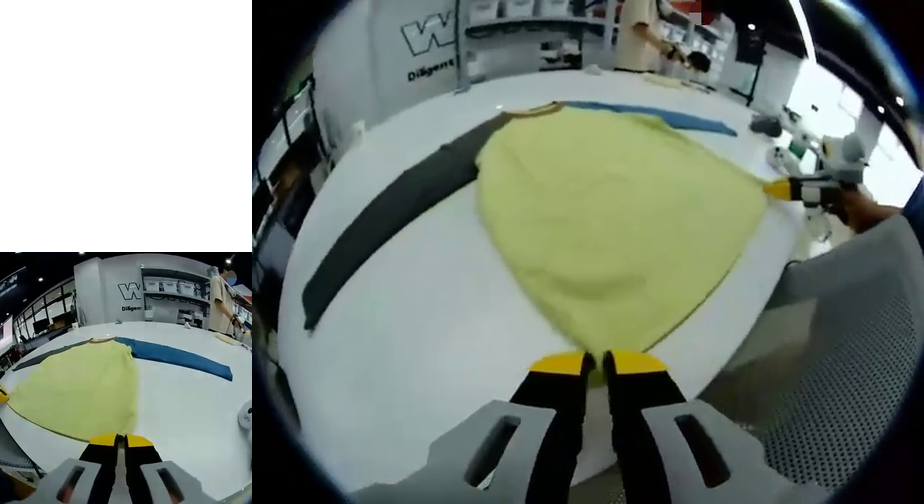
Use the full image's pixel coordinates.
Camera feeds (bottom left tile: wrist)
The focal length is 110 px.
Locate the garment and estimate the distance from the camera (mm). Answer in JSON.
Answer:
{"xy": [80, 388], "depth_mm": 200}

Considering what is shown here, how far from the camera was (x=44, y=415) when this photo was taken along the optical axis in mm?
145

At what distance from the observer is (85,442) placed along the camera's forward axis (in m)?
0.115

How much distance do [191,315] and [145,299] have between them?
111.3 centimetres

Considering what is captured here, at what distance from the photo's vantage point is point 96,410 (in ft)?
0.509

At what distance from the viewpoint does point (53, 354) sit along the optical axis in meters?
0.409

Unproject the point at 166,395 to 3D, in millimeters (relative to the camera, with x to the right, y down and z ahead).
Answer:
(69, 29, 176)

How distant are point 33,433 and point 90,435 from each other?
4.14 inches

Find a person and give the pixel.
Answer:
(220, 299)

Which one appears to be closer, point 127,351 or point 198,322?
point 127,351

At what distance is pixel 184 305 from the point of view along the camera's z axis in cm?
195.7

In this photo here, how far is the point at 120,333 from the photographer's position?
0.581 metres

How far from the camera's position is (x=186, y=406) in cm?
15.3

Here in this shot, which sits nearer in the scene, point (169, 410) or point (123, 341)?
point (169, 410)

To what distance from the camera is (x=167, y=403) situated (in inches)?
6.43

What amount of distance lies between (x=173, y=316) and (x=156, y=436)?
1.919 meters

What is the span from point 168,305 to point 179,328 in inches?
78.50

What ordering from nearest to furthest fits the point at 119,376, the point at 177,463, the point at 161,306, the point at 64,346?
the point at 177,463 < the point at 119,376 < the point at 64,346 < the point at 161,306

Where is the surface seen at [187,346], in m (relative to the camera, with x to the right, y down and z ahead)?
(0.239, -0.123, 0.375)
